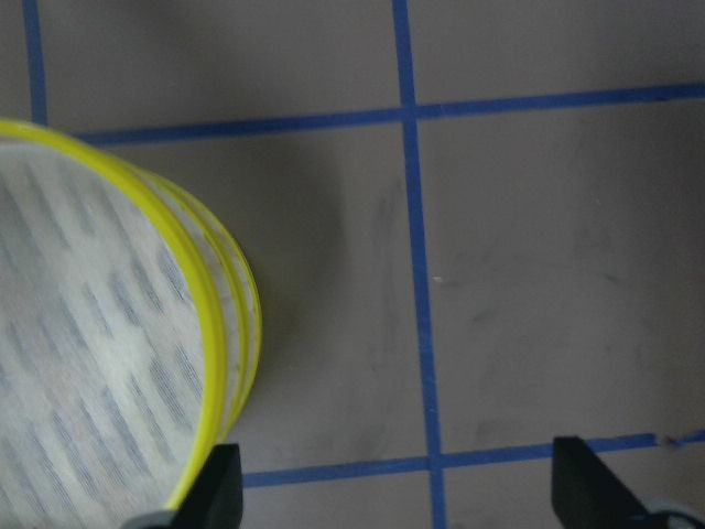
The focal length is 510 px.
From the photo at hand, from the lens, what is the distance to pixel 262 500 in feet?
1.124

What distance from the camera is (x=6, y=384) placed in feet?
0.859

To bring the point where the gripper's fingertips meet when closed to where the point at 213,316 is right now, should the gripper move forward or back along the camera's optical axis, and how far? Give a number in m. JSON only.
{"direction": "forward", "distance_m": 0.062}

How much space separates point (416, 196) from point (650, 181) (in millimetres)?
161

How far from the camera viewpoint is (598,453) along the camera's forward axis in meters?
0.350

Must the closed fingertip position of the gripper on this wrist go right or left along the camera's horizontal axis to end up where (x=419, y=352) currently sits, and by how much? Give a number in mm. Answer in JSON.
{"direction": "right", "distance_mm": 30}

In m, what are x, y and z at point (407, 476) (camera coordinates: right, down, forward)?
(0.032, 0.146, 0.346)

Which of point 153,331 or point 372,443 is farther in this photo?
point 372,443

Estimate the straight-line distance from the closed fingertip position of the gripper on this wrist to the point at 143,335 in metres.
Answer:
0.160

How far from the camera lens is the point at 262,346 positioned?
0.341m

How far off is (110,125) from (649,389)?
0.406 meters

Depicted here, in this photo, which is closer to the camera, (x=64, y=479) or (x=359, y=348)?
(x=64, y=479)

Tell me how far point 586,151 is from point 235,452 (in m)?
0.307

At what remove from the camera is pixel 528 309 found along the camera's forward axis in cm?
34.7

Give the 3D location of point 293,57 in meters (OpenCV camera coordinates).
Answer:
(-0.044, -0.135, 0.338)

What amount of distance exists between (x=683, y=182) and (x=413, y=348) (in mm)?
218

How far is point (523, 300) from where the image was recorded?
0.346 metres

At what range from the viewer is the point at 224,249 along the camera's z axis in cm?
28.8

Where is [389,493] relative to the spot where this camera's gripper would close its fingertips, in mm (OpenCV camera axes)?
(10, 98, 186)

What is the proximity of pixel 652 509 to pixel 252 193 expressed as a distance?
35.1cm

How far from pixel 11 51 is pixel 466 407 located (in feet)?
1.259

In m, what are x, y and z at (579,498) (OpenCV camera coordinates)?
(0.055, 0.059, 0.127)

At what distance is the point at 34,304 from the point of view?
257 millimetres

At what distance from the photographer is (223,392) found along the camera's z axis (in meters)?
0.233

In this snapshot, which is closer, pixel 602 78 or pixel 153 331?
pixel 153 331
